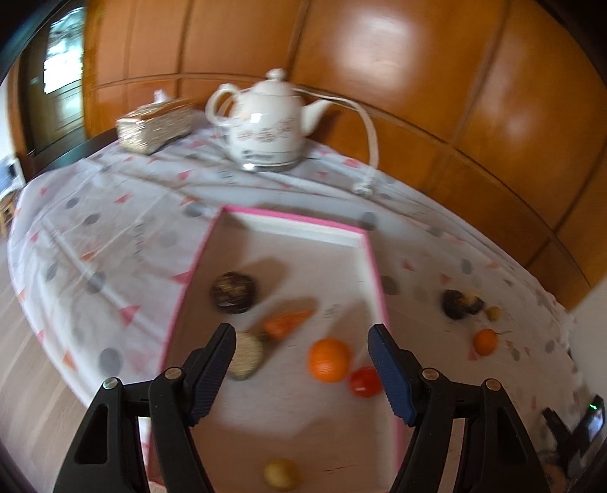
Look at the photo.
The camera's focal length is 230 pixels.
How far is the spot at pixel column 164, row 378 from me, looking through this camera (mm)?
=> 65mm
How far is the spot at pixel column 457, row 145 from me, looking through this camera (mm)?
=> 355mm
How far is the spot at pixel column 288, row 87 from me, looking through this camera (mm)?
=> 328mm
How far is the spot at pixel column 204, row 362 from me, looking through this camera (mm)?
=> 78mm
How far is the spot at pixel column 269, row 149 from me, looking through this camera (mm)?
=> 371mm
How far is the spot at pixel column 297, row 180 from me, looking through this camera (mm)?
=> 371mm
